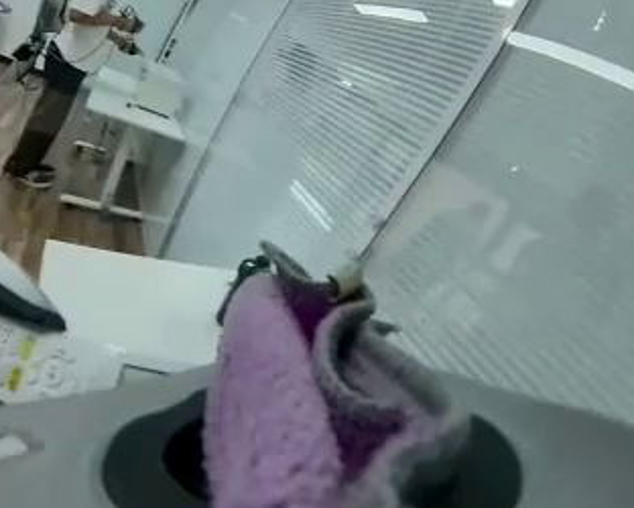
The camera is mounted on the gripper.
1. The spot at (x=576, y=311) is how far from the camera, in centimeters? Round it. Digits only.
43
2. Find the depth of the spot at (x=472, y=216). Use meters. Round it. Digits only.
0.58
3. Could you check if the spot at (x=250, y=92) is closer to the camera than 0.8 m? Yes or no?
No
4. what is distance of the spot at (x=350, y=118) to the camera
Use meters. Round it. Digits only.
0.83
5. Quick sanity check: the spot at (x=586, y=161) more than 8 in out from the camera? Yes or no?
Yes
